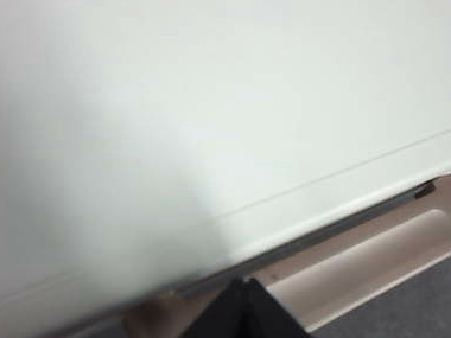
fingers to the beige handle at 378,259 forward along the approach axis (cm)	5.0
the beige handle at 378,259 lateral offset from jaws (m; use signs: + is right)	+0.042
